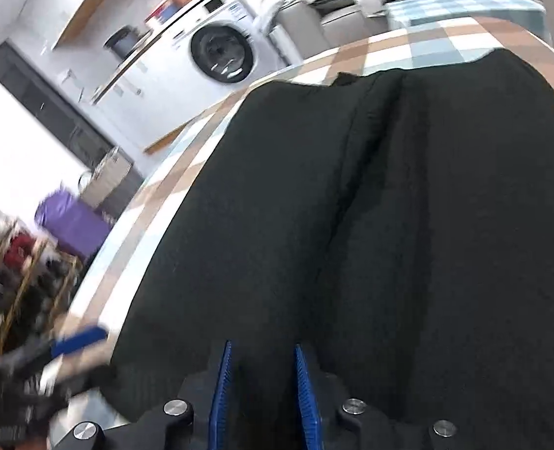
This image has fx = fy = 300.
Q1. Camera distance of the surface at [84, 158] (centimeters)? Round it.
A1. 296

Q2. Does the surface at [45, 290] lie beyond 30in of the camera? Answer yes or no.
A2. Yes

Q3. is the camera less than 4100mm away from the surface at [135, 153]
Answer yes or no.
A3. Yes

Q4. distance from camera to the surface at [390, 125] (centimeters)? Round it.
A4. 20

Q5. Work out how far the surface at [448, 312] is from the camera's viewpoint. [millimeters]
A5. 107

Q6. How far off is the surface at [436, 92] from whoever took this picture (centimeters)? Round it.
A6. 20

